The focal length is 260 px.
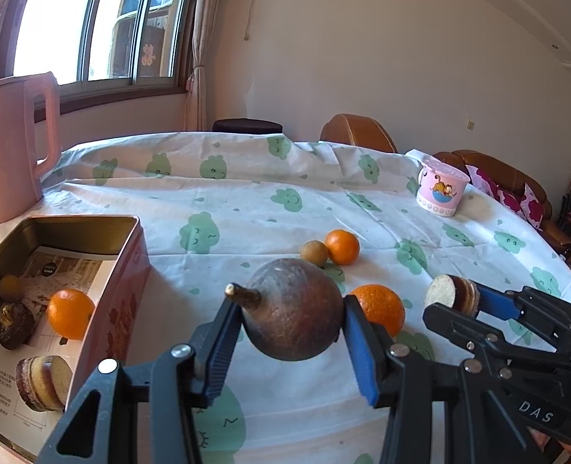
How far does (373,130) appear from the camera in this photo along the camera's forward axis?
4.510ft

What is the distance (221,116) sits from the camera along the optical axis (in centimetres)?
236.9

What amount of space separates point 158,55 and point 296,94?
133.9 cm

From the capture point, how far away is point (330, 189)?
0.42 m

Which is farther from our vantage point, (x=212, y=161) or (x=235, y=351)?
(x=212, y=161)

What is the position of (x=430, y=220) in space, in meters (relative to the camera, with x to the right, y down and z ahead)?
(0.244, -0.020, 0.384)

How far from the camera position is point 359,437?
0.11 m

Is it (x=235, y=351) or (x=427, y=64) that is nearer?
(x=235, y=351)

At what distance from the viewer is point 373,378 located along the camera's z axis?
0.07 metres

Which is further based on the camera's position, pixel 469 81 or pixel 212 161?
pixel 469 81

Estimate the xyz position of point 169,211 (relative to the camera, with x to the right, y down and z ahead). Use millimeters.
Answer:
(-139, -25, 285)

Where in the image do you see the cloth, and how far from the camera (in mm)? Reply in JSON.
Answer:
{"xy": [255, 209], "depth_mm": 327}

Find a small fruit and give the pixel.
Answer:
(9, 287)

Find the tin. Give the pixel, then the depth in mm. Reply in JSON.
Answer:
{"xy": [125, 285], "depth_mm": 146}

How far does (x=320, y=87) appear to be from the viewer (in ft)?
7.14

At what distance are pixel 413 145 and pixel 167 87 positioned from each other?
2.40 metres

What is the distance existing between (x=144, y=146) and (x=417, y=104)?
2622 mm

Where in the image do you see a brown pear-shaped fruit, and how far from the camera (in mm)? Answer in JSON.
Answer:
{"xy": [293, 310], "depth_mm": 96}

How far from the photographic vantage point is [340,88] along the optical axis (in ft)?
7.09

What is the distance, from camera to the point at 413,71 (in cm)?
196.0

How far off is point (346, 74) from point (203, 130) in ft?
4.79
